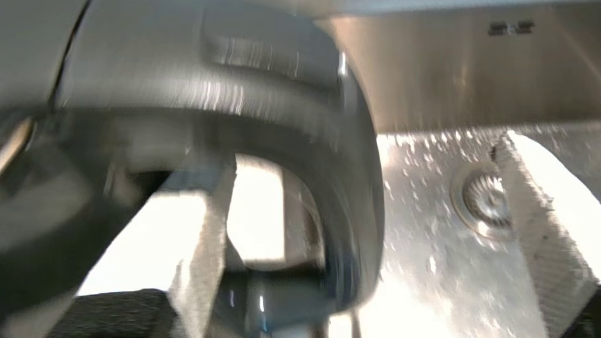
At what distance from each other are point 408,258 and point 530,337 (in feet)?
0.517

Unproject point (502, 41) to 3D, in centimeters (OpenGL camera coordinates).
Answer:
(22.9, 14.5, -47.0)

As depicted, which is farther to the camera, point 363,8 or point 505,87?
point 505,87

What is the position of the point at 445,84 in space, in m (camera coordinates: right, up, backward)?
(0.180, 0.105, -0.520)

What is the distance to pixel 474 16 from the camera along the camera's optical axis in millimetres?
444

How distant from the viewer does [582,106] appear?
0.556 metres

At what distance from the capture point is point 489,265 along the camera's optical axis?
50.2cm

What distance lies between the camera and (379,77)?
50.5 centimetres

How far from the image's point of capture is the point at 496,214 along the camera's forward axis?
53.4 centimetres

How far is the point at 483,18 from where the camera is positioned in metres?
0.447

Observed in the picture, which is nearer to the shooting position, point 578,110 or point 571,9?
point 571,9

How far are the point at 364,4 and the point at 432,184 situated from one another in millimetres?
252

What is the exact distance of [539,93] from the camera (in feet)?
1.763

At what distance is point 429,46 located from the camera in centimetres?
47.3

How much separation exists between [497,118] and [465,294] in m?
0.247

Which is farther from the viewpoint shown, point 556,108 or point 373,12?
point 556,108

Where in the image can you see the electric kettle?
(123, 98)

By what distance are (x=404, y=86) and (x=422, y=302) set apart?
26.0 cm
